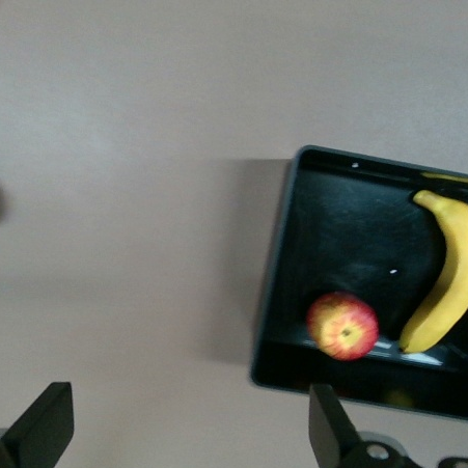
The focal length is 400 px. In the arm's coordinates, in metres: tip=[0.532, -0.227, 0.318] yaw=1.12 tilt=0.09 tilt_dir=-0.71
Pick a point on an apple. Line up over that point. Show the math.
Apple: at (342, 324)
Where the gripper would land: (214, 257)
Offset right in the picture ≈ 0.138 m
Offset up in the picture ≈ -0.062 m
Picture right, in the arm's axes = (cos(yaw), sin(yaw)) = (cos(1.12), sin(1.12)) = (0.436, 0.900)
Picture up, in the arm's axes = (-sin(yaw), cos(yaw)) = (-0.900, 0.436)
Move = offset right × picture right + offset up × picture up = 0.138 × (0.436, 0.900) + (-0.062) × (-0.900, 0.436) = (0.116, 0.097) m
Target = tip + move = (0.532, -0.227) + (0.116, 0.097) = (0.648, -0.130) m
Length of the move = √(0.116² + 0.097²) = 0.151 m
Lined up to begin with (within 0.02 m)? 0.151 ≥ 0.02, so no
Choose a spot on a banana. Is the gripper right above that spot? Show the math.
Banana: at (451, 296)
Where the gripper would land: (214, 257)
Offset right in the picture ≈ 0.266 m
Offset up in the picture ≈ -0.041 m
Picture right, in the arm's axes = (cos(yaw), sin(yaw)) = (cos(1.12), sin(1.12)) = (0.436, 0.900)
Picture up, in the arm's axes = (-sin(yaw), cos(yaw)) = (-0.900, 0.436)
Move = offset right × picture right + offset up × picture up = 0.266 × (0.436, 0.900) + (-0.041) × (-0.900, 0.436) = (0.153, 0.222) m
Target = tip + move = (0.532, -0.227) + (0.153, 0.222) = (0.685, -0.005) m
Length of the move = √(0.153² + 0.222²) = 0.270 m
Lined up (within 0.02 m)? 0.270 ≥ 0.02, so no
